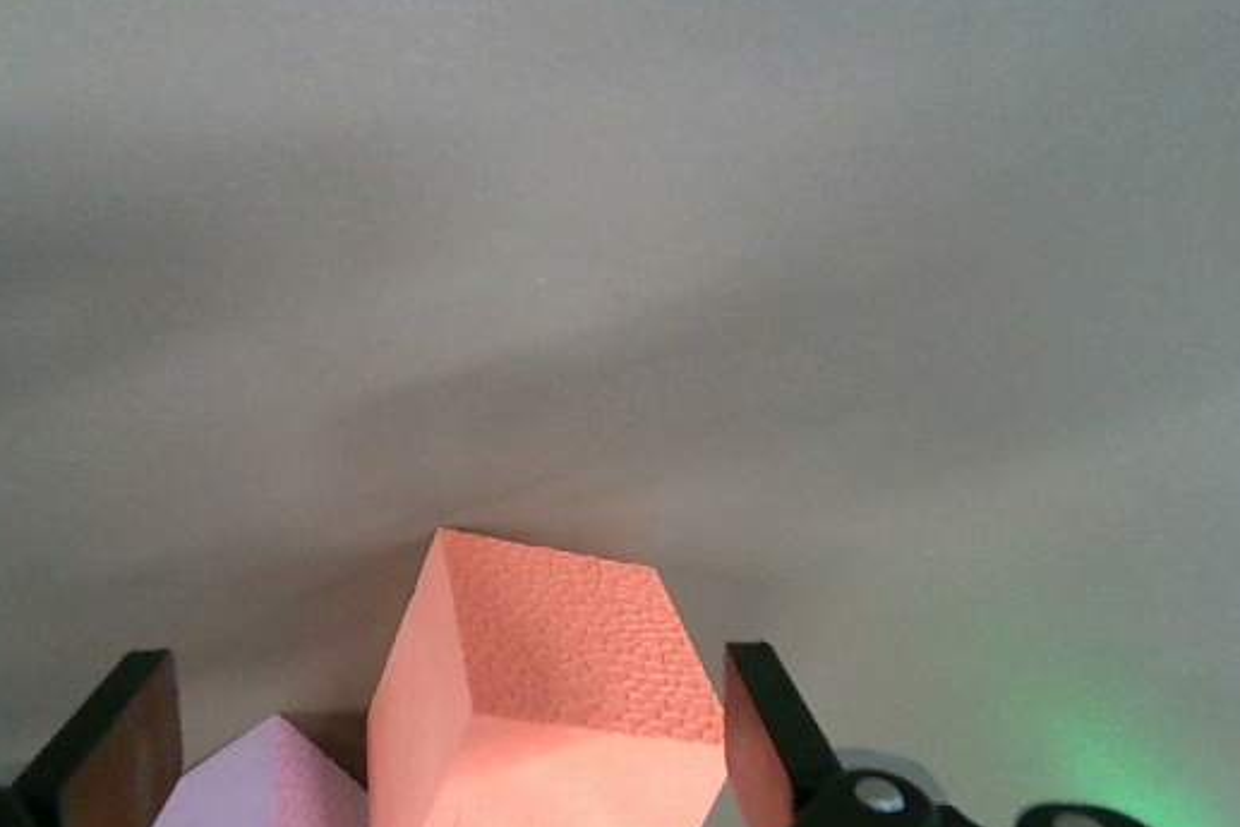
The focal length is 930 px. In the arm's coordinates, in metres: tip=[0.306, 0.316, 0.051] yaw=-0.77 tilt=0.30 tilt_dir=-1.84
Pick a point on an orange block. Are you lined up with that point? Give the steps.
Orange block: pixel (545, 722)
Going straight down, the gripper lands at: (430, 485)
Offset right in the image ≈ 0.017 m
Offset up in the image ≈ -0.019 m
Image right, in the arm's axes = (cos(yaw), sin(yaw)) = (cos(-0.77), sin(-0.77)) = (0.718, -0.696)
Image up, in the arm's axes = (-sin(yaw), cos(yaw)) = (0.696, 0.718)
Move = offset right · image right + offset up · image up = 0.017 · (0.718, -0.696) + (-0.019) · (0.696, 0.718) = (-0.001, -0.025) m
Goal = tip + move = (0.306, 0.316) + (-0.001, -0.025) = (0.305, 0.291) m
Distance to move = √((-0.001)² + (-0.025)²) = 0.025 m
Lined up (within 0.02 m)? 0.025 ≥ 0.02, so no
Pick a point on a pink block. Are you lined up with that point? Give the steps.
Pink block: pixel (262, 818)
Going straight down, the gripper lands at: (430, 485)
Offset right in the image ≈ -0.043 m
Offset up in the image ≈ -0.069 m
Image right, in the arm's axes = (cos(yaw), sin(yaw)) = (cos(-0.77), sin(-0.77)) = (0.718, -0.696)
Image up, in the arm's axes = (-sin(yaw), cos(yaw)) = (0.696, 0.718)
Move = offset right · image right + offset up · image up = -0.043 · (0.718, -0.696) + (-0.069) · (0.696, 0.718) = (-0.079, -0.020) m
Goal = tip + move = (0.306, 0.316) + (-0.079, -0.020) = (0.227, 0.296) m
Distance to move = √((-0.079)² + (-0.020)²) = 0.081 m
Lined up (within 0.02 m)? 0.081 ≥ 0.02, so no
